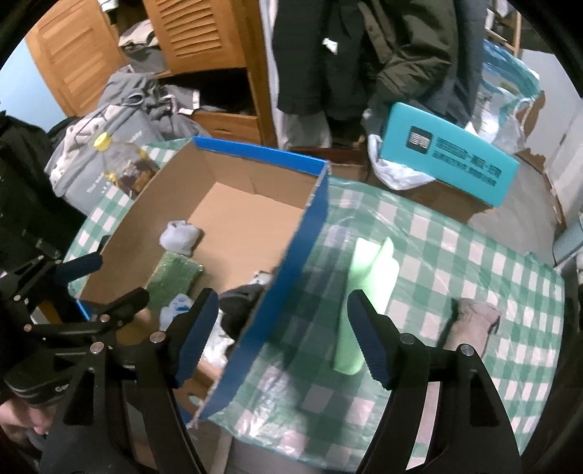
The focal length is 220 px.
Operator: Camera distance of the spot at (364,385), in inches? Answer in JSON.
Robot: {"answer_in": 8.7}
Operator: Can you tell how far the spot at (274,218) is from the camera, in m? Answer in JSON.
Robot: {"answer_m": 0.344}
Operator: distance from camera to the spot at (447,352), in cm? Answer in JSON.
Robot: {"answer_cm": 6.4}
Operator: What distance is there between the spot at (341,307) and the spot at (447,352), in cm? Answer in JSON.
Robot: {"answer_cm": 19.9}
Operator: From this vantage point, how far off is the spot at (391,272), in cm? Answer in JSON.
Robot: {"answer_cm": 28.1}
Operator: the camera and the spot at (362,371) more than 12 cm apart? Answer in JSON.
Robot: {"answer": true}
